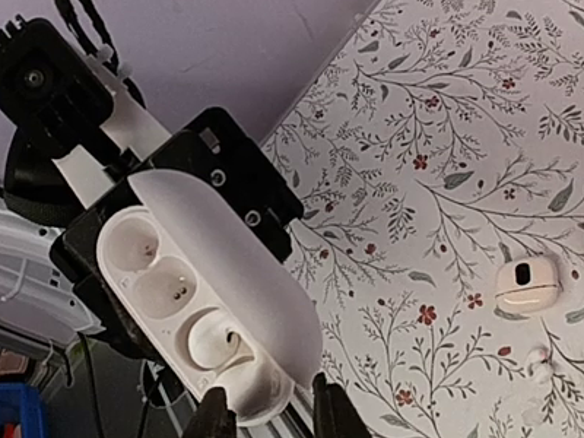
What left/right and up/down correction puts the white charging case at (253, 332) dead ahead of the jaws?
0.4 cm to the left, then 1.3 cm up.
In the photo, does the white earbud at (213, 342) appear to the left of the hand? Write 1 for yes and 0 for no.
1
From the tips of the fingers, how far forward along the approach axis is the white earbud at (213, 342)?
Roughly 1.9 cm.
tcp to the white charging case at (253, 332) along the approach axis, how far
Roughly 1.0 cm.
